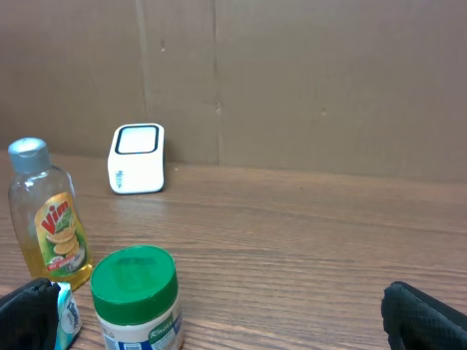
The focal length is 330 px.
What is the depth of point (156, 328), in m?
0.24
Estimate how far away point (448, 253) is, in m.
0.39
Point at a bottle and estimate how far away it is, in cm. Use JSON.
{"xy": [46, 220], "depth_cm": 30.6}
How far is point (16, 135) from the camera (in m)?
0.76
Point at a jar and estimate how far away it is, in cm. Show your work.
Position in the image: (135, 280)
Edge pixels: (95, 308), (178, 299)
Span in the image = √((178 - 95)² + (308 - 299)²) = 83 px
Physical span ≈ 6.1 cm
Distance from the camera = focal length × physical span / span in the image = 330 × 6.1 / 83 = 24.3 cm
